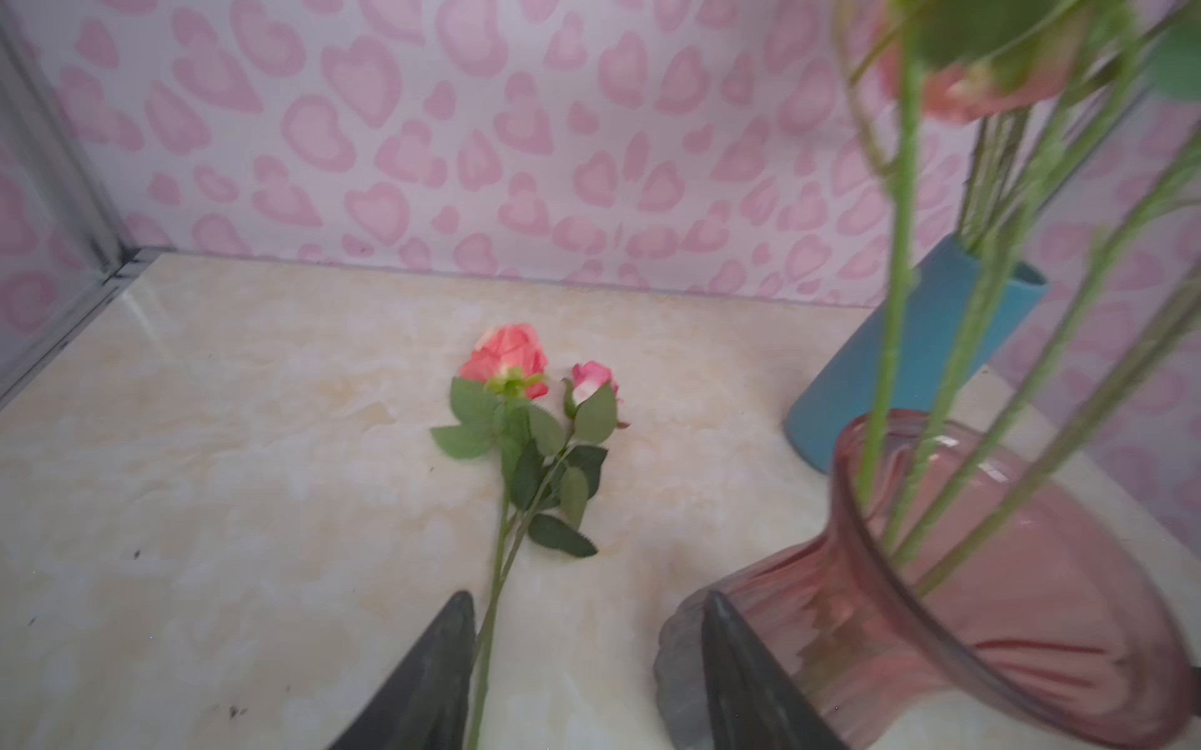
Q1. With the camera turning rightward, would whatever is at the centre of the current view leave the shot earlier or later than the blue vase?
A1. earlier

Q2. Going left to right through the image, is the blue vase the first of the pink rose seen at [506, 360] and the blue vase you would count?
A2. no

